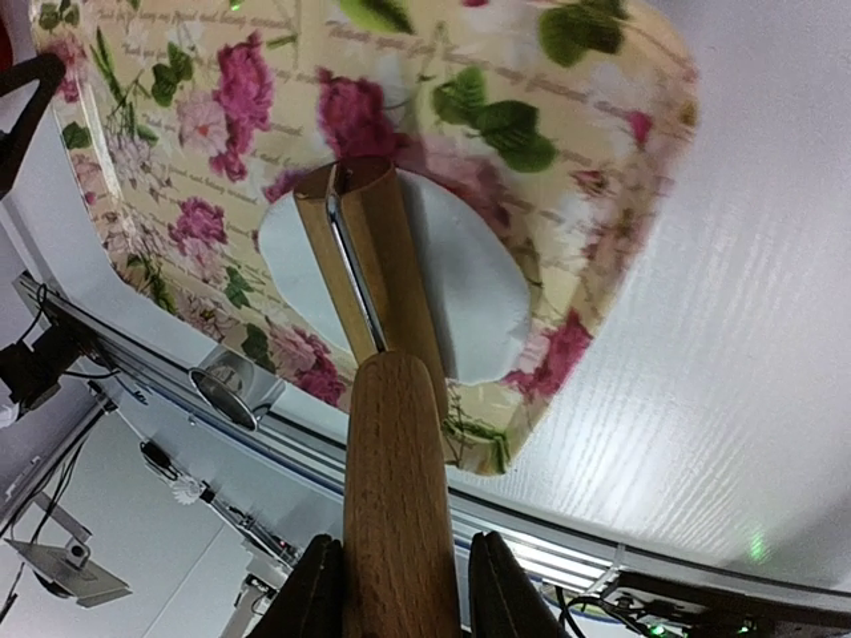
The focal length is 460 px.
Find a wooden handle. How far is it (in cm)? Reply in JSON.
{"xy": [396, 545], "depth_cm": 8.5}
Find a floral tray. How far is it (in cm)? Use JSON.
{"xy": [551, 112], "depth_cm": 10.5}
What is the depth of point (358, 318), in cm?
13.2
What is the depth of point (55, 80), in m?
0.171
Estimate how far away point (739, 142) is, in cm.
8.6
